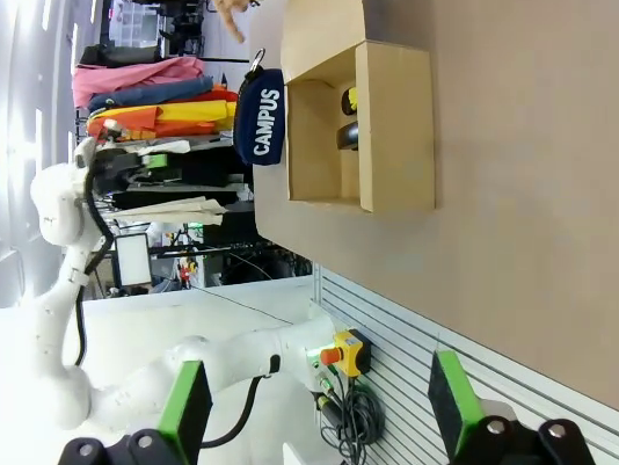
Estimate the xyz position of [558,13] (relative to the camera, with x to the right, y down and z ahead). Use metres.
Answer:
(0.204, -0.183, 0.270)

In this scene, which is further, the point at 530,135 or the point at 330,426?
the point at 330,426

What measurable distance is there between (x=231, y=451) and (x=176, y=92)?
6.339ft

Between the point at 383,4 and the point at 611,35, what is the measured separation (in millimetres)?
335

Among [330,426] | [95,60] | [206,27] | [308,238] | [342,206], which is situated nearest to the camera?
[342,206]

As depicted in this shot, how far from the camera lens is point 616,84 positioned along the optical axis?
0.776 ft

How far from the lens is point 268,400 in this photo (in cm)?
215.3

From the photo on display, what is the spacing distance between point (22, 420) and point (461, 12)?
7.705 feet

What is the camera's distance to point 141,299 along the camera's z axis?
1.900 meters

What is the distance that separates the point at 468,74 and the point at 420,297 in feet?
0.872

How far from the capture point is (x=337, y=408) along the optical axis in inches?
39.44

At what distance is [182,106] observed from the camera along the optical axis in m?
1.919

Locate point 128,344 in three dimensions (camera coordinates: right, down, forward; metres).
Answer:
(-0.866, 0.531, 1.820)

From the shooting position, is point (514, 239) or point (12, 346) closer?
point (514, 239)

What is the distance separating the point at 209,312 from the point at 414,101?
68.71 inches

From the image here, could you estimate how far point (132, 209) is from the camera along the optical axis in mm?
1953

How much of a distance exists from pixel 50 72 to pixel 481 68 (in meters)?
6.675

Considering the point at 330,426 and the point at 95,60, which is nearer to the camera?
the point at 330,426

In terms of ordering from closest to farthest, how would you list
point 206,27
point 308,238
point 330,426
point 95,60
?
point 308,238
point 330,426
point 95,60
point 206,27

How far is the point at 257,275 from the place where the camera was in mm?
3475

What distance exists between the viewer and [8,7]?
301.1 centimetres

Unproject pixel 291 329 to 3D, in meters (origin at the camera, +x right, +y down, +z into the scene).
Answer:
(-0.044, 0.236, 0.995)

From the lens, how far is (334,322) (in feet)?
3.336
